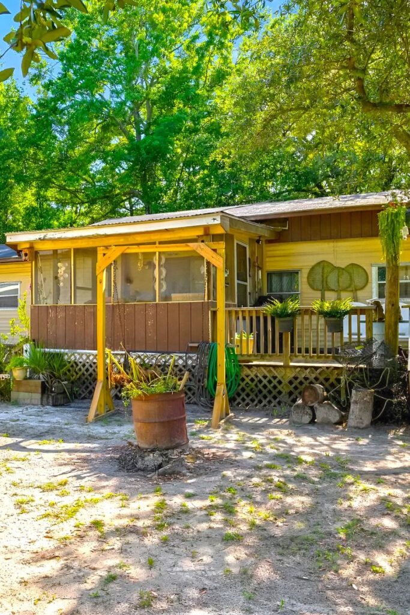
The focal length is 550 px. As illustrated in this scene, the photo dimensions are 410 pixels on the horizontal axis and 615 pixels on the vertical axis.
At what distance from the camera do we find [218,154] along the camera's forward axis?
640 inches

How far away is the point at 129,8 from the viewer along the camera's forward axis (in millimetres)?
22828

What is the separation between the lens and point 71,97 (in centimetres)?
2322

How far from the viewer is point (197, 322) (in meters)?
10.1

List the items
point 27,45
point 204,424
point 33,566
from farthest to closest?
1. point 204,424
2. point 33,566
3. point 27,45

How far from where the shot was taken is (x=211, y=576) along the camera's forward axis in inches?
129

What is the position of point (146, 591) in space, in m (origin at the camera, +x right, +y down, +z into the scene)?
(-0.33, 1.58, 3.09)

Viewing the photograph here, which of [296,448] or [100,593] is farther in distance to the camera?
[296,448]

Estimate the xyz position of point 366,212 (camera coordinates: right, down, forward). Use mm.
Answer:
(3425, -2018, 11766)

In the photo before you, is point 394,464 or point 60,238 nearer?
point 394,464

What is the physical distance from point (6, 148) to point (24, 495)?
69.9ft

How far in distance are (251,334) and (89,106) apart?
15.7 meters

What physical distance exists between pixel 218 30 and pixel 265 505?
256 inches

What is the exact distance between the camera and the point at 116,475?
216 inches

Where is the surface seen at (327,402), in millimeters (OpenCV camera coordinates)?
(1793, 1393, 8125)

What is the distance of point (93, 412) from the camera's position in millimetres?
8500

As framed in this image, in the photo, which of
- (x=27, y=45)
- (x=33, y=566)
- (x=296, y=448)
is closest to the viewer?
(x=27, y=45)

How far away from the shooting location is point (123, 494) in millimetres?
4875

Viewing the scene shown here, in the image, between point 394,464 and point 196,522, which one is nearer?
point 196,522

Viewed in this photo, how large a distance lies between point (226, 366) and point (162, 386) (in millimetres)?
3072

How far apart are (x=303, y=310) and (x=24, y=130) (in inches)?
753

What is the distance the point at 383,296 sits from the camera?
38.9ft

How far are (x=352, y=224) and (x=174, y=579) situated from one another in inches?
389
